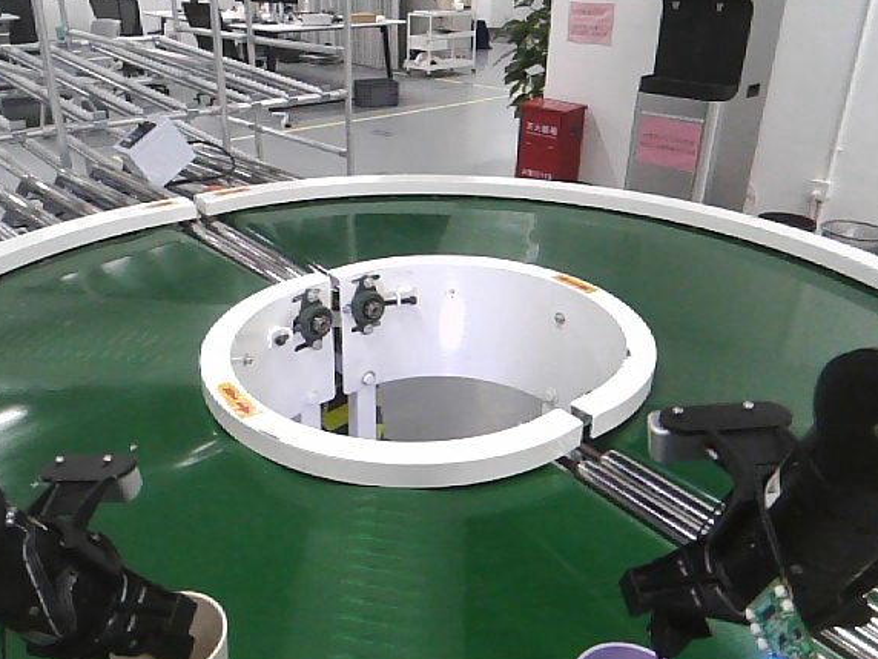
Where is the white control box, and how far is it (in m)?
(157, 152), 2.023 m
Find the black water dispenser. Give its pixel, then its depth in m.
(688, 137), 3.320 m
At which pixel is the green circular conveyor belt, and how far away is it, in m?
(732, 317), 1.238 m
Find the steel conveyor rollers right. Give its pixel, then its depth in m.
(685, 513), 0.807 m
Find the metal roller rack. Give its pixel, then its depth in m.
(54, 100), 2.263 m
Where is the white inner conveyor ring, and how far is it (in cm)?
(404, 370), 140.2 cm
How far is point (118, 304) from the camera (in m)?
1.26
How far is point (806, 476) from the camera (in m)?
0.35
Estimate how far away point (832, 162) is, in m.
3.31
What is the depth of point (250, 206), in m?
1.70
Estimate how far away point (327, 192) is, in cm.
177.5
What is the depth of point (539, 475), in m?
0.84
